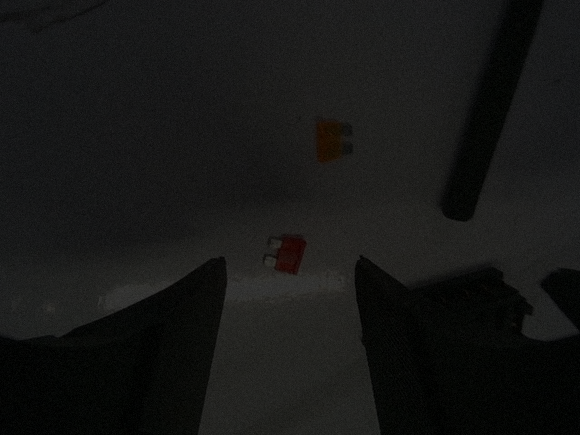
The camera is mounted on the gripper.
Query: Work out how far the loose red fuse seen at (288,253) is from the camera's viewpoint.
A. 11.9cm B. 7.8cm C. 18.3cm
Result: C
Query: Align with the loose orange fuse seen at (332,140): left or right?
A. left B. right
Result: B
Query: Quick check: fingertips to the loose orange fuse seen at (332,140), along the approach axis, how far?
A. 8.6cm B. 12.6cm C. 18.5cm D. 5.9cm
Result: D
